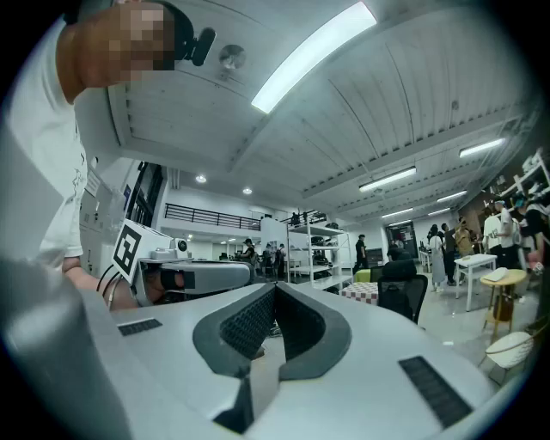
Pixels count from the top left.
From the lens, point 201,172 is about 2.2 metres away.
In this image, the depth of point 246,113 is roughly 1.4 metres.
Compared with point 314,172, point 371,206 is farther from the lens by 1.8 metres.
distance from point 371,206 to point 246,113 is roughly 5.2 metres
